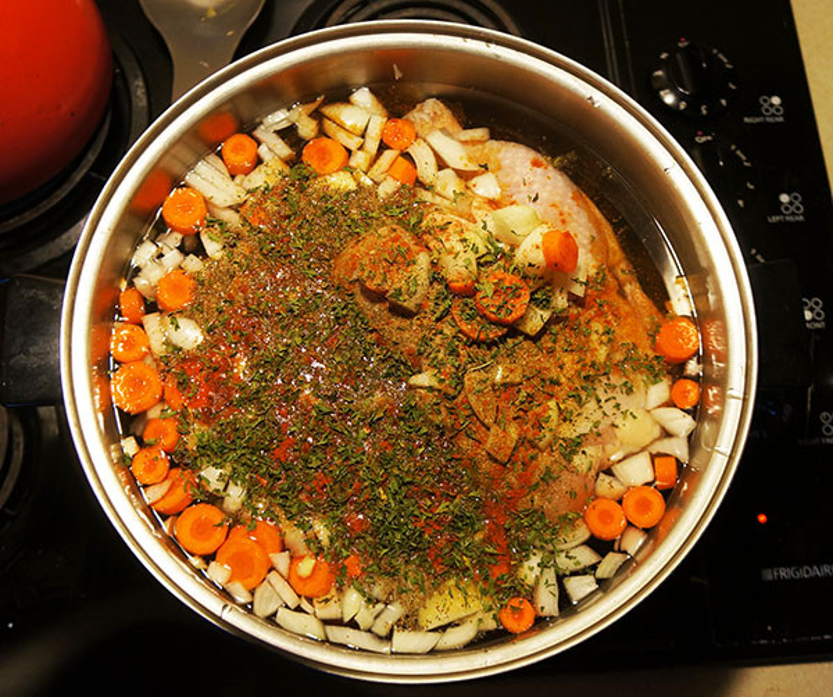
1. Please work out how wide the pot rim is. In millimeters, please.
approx. 282 mm
2. Does a 80 mm opening suffice to grasp the stove control knob located at (694, 79) across its width? Return a boolean.
true
3. how far between the stove control knob located at (694, 79) and the sliced carrot located at (501, 297)
In millimeters, please.
approx. 159 mm
4. If you measured the chopped onion located at (357, 639) with a tape, what would you get along its longest side (millimeters)?
approx. 29 mm
5. Could you work out the distance between the pot rim located at (183, 571) and the chopped onion located at (357, 639) (millimeters)?
approx. 79 mm
6. Not the length, the width: how wide is the sliced carrot located at (501, 297) (millimeters)?
approx. 23 mm
